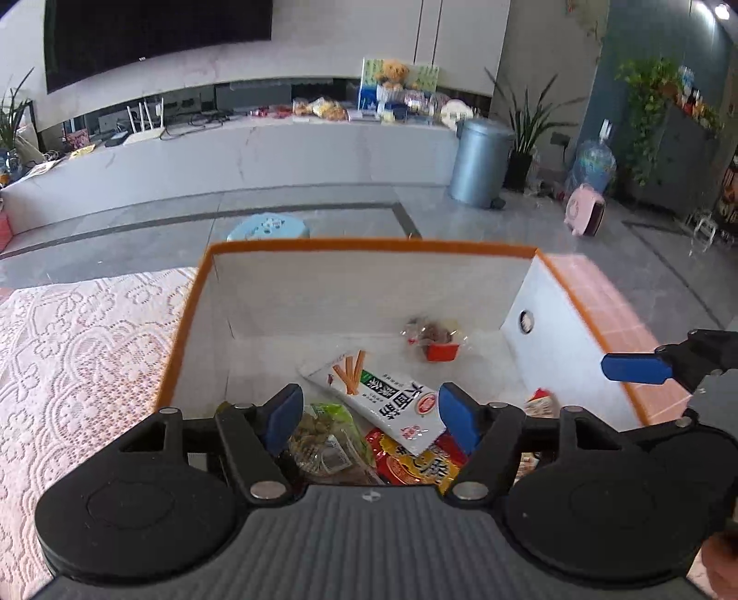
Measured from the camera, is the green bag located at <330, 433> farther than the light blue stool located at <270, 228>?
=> no
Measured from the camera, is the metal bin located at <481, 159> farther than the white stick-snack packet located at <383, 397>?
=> yes
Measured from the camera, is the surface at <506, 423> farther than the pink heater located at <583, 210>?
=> no
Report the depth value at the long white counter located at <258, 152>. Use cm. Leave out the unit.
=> 135.1
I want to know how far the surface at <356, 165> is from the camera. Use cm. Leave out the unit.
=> 149.8
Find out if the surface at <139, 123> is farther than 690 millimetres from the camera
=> yes
